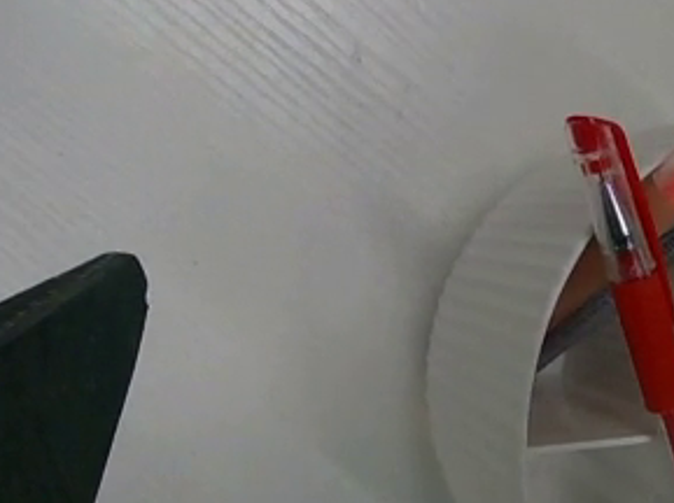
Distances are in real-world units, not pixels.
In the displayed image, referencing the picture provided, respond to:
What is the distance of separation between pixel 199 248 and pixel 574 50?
5.26 inches

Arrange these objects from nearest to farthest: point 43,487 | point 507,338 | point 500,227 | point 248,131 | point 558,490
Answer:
point 43,487 → point 507,338 → point 500,227 → point 248,131 → point 558,490

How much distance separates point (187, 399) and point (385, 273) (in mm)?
67

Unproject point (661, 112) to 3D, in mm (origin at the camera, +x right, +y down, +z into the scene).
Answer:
(109, -46, 293)

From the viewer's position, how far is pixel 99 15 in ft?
0.842

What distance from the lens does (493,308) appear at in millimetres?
215

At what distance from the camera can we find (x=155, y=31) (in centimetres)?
26.0

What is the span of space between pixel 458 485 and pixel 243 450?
0.066 m

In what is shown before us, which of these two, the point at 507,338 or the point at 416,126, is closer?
the point at 507,338

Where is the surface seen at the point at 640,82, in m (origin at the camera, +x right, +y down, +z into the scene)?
(0.101, -0.056, 0.291)

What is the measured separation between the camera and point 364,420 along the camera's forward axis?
279mm

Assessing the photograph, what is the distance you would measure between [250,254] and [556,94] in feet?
0.358

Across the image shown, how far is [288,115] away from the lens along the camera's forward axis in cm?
26.9

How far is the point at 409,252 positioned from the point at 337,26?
71mm

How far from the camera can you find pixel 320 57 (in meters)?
0.270

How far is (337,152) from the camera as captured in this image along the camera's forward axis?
272mm

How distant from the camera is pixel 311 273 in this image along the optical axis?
273 millimetres

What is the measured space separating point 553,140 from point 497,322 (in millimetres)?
97

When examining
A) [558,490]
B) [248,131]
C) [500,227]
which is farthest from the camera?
[558,490]

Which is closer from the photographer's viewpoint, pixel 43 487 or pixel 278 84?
pixel 43 487

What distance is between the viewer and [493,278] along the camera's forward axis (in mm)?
223

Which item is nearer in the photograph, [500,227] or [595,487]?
[500,227]

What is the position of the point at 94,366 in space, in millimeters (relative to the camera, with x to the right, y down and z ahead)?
(-34, 16, 136)
